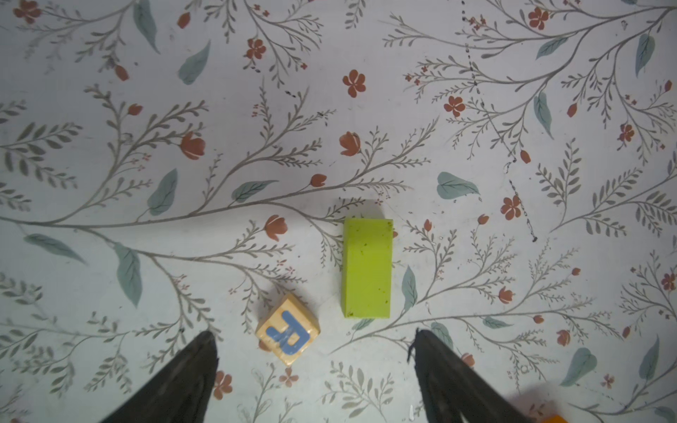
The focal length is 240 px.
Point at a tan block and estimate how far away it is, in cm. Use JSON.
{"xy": [290, 329], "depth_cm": 15.0}
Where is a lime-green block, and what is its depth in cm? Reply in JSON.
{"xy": [367, 234], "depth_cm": 15.3}
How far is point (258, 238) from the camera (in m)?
0.16
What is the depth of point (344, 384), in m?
0.17
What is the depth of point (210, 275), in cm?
16.0
